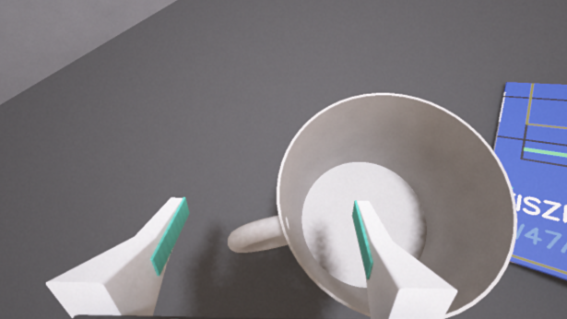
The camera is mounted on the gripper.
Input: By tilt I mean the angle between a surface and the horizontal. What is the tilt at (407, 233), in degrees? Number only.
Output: 0
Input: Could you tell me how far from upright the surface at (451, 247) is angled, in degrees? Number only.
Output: 2
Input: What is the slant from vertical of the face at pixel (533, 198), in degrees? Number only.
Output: 70
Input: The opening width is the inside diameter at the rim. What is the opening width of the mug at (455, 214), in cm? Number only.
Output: 10
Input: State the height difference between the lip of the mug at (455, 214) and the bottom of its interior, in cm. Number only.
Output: 9
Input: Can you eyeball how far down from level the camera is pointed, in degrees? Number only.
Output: 68
